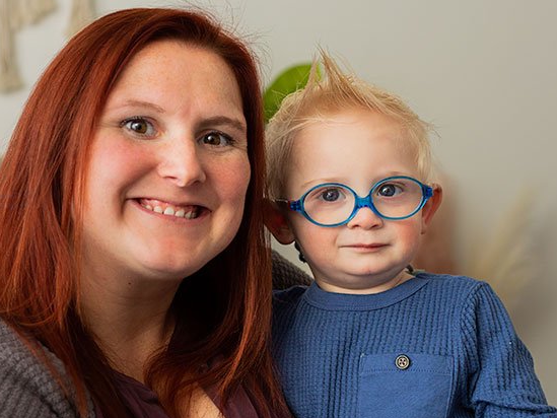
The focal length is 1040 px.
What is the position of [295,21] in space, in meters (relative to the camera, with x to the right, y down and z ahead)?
(0.06, -0.62, 3.48)

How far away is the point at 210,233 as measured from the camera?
1.23 meters

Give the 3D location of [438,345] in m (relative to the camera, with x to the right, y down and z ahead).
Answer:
(0.20, 0.17, 1.31)

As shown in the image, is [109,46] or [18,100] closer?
[109,46]

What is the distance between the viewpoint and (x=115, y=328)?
1.26 m

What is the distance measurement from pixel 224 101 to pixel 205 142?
0.05 m

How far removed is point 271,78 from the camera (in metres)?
3.52

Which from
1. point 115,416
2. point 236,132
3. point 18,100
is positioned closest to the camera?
point 115,416

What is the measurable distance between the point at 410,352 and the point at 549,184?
2.66 meters

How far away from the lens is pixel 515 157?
3.78 meters

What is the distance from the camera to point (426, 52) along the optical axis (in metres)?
3.64

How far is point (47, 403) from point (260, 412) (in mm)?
352

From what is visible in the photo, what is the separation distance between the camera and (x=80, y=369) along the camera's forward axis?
42.5 inches

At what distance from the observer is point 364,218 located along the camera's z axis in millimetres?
1338

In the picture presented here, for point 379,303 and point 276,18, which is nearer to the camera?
point 379,303

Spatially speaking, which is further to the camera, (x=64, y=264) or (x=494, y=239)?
(x=494, y=239)

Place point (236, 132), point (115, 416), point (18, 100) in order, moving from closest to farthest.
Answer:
point (115, 416)
point (236, 132)
point (18, 100)

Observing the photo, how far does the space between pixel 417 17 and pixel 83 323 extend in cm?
265

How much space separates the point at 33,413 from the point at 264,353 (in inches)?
17.7

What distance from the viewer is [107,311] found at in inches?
49.3

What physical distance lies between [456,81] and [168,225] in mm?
2649

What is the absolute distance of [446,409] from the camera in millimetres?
1272

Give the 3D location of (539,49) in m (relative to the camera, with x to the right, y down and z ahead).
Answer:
(0.93, -0.57, 3.75)
